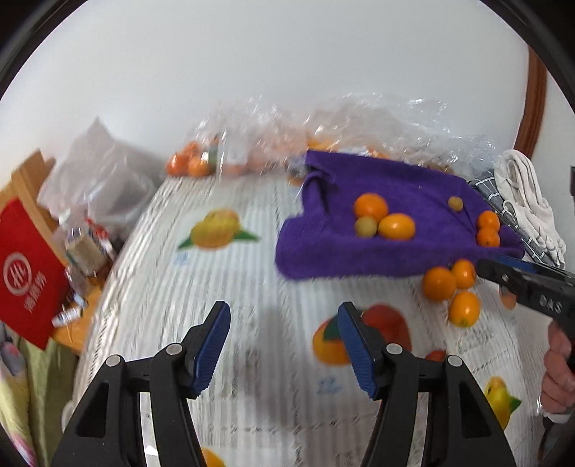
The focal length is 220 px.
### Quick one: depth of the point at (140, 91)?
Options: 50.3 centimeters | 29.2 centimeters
29.2 centimeters

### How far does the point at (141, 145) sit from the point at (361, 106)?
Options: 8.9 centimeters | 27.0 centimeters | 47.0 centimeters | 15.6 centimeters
47.0 centimeters

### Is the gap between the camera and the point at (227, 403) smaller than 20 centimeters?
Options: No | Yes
Yes

